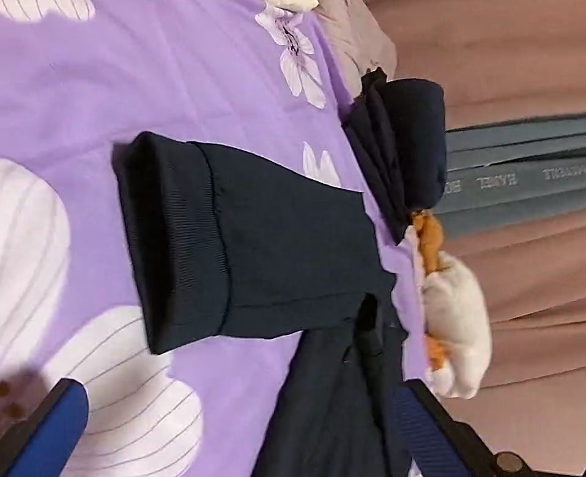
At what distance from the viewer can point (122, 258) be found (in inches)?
6.07

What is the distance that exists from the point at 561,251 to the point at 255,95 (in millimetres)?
1603

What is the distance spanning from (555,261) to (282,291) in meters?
1.62

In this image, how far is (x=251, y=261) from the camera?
0.768 ft

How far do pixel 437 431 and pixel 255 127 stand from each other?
0.30 metres

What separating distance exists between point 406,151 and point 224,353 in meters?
0.67

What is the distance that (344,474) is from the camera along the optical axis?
0.33 meters

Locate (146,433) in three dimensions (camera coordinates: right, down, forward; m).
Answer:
(-0.064, 0.086, 0.141)

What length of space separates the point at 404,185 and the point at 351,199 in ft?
1.01

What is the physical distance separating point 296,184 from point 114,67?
0.21 meters

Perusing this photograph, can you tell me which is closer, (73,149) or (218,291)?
(73,149)

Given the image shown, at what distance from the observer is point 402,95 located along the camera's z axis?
0.74 m

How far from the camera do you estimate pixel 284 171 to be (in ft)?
1.07

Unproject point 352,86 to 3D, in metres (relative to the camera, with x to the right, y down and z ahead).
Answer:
(0.129, -0.319, 0.738)

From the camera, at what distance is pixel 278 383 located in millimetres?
262

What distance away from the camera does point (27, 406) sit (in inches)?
3.72

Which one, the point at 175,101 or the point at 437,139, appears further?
the point at 437,139

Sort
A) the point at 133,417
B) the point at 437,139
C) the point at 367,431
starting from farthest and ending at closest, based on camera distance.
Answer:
1. the point at 437,139
2. the point at 367,431
3. the point at 133,417

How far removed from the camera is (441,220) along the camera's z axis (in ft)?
5.01

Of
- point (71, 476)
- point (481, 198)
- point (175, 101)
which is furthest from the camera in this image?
point (481, 198)

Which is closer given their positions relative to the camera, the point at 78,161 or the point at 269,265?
the point at 78,161

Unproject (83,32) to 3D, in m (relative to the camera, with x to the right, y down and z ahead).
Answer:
(-0.103, -0.111, 0.151)

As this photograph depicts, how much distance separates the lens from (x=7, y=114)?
0.357 feet
